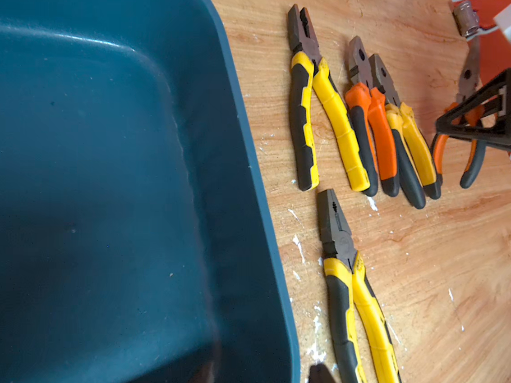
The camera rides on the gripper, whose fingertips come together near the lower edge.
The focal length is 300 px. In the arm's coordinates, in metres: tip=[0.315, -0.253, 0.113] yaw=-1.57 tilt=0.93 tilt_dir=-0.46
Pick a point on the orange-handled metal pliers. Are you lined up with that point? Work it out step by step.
Orange-handled metal pliers: pixel (379, 131)
Going straight down, the gripper lands at: (169, 353)
Offset right in the picture ≈ 0.192 m
Offset up in the picture ≈ 0.187 m
Picture right, in the arm's axes = (cos(yaw), sin(yaw)) = (cos(-1.57), sin(-1.57)) = (0.001, -1.000)
Picture up, in the arm's axes = (-sin(yaw), cos(yaw)) = (1.000, 0.001)
Move = offset right × picture right + offset up × picture up = 0.192 × (0.001, -1.000) + 0.187 × (1.000, 0.001) = (0.187, -0.192) m
New position = tip + move = (0.315, -0.253) + (0.187, -0.192) = (0.502, -0.445) m
Distance to move = √(0.187² + (-0.192)²) = 0.268 m
Lined up (within 0.02 m)? 0.268 ≥ 0.02, so no
